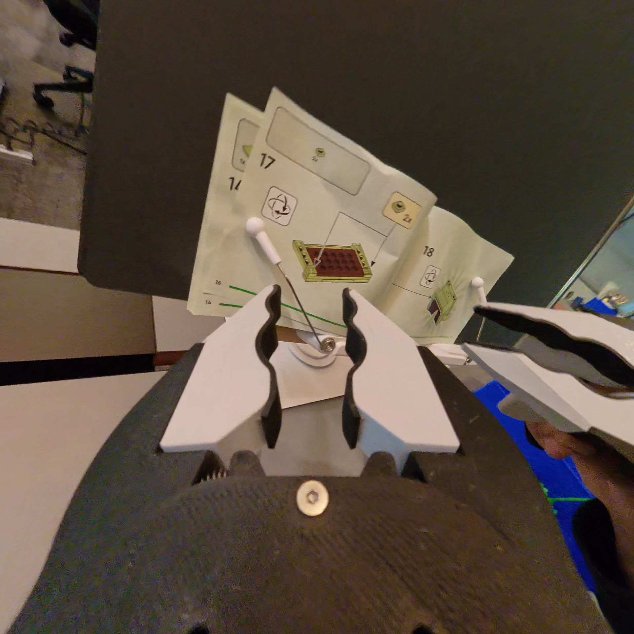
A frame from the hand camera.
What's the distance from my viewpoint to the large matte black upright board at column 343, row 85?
Approximately 4.6 in.

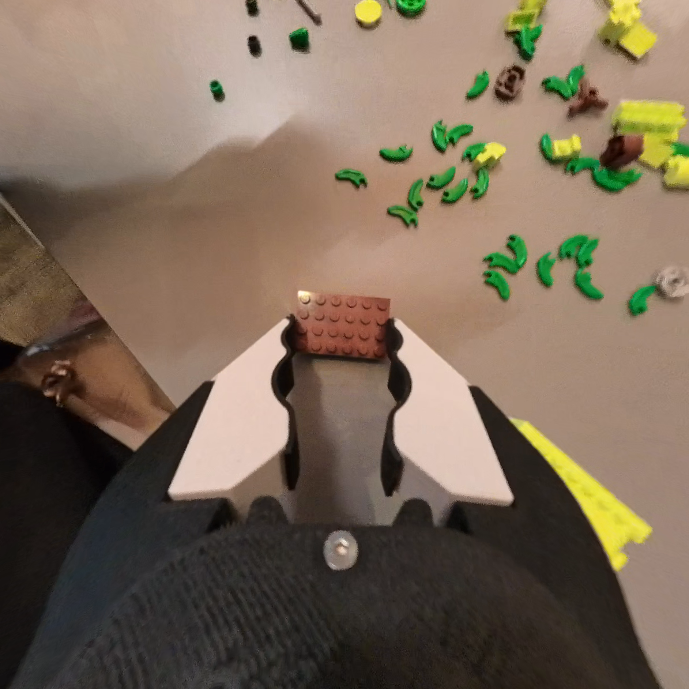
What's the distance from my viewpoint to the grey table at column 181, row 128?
Approximately 7.1 in.

